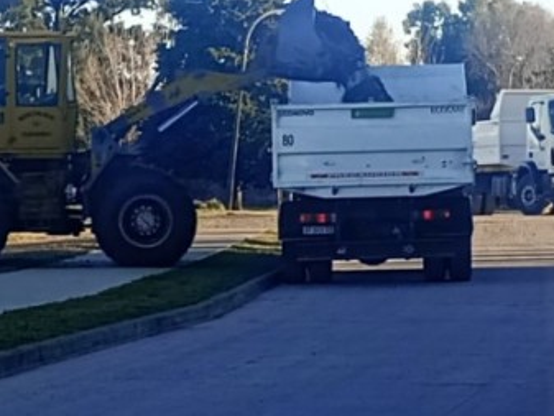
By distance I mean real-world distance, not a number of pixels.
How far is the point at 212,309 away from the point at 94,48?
39.0 meters

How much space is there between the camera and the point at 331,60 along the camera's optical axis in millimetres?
26178

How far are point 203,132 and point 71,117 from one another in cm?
2832

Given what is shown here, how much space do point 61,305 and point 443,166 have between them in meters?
6.47

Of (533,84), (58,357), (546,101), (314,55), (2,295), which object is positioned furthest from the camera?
(533,84)

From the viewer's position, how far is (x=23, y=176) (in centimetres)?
2711

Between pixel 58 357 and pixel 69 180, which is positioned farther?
pixel 69 180

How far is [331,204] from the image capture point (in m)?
24.2

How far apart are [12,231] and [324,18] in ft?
19.0

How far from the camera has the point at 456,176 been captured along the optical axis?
24127 millimetres

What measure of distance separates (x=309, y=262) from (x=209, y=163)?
33883mm

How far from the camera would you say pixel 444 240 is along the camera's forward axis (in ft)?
79.4

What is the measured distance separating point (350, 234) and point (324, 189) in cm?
71

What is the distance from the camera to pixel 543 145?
4610cm

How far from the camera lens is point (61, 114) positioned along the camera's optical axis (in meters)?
27.1

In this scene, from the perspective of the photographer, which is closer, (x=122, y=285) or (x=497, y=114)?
(x=122, y=285)

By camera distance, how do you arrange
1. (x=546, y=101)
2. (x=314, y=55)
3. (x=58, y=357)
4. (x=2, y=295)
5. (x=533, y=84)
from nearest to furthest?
(x=58, y=357) < (x=2, y=295) < (x=314, y=55) < (x=546, y=101) < (x=533, y=84)

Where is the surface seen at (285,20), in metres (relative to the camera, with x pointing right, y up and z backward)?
(0.12, 2.80, -26.54)

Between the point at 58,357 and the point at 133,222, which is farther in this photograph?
the point at 133,222

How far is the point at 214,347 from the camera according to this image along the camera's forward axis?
1710cm

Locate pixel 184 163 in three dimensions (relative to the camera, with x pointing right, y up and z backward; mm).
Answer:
(-2806, 1353, -54163)

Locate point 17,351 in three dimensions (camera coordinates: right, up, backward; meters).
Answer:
(-2.28, -1.26, -15.62)

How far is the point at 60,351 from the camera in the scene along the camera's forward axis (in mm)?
16450
